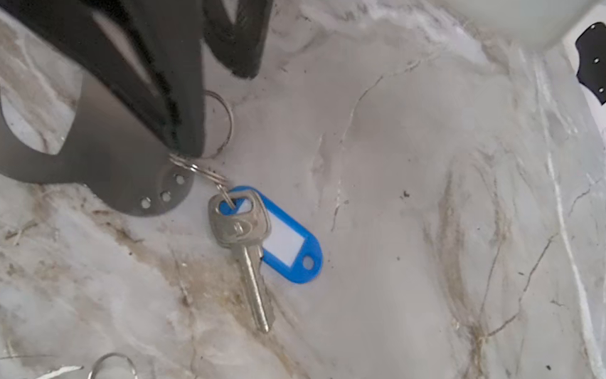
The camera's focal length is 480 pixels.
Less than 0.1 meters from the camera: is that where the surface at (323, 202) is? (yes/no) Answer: No
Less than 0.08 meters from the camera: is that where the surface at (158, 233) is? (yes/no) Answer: No
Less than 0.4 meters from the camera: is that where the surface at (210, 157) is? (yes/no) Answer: Yes
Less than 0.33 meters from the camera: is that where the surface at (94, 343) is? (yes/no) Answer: Yes
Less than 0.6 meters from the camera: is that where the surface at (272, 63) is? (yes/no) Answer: Yes
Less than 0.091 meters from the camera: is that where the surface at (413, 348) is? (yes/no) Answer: No
